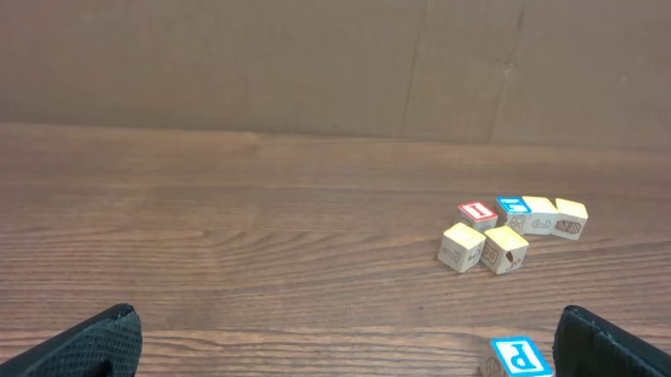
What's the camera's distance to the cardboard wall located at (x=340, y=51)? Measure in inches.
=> 22.1 in
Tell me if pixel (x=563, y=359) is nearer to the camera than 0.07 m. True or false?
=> False
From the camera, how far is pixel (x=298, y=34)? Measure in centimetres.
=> 54.8 cm
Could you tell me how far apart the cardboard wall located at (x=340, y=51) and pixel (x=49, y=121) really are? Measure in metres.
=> 0.447 m
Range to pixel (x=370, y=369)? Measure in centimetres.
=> 26.9 cm
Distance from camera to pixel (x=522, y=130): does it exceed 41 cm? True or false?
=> True
